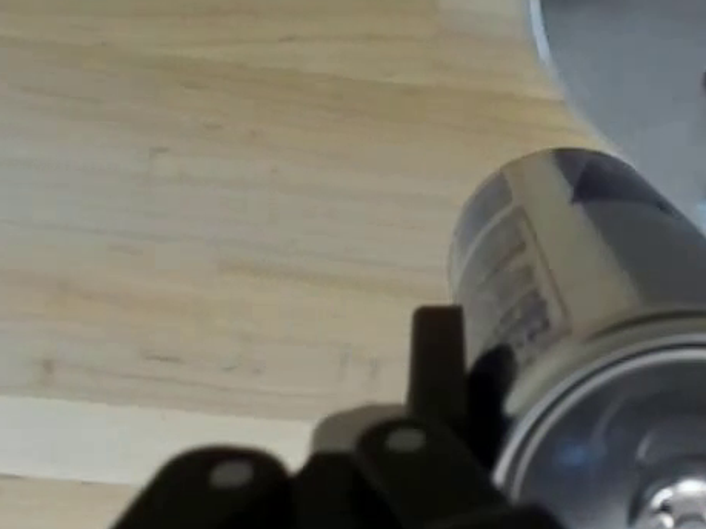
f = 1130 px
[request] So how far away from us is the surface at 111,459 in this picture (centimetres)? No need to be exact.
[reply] 43 cm.
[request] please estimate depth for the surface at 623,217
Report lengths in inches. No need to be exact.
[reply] 7 in.
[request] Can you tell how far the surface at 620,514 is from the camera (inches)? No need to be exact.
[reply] 6 in.
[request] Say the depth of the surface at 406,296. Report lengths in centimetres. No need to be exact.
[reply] 41 cm.
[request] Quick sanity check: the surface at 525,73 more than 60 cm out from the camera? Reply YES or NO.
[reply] NO.
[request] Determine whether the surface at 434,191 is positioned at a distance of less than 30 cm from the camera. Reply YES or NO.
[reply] NO.
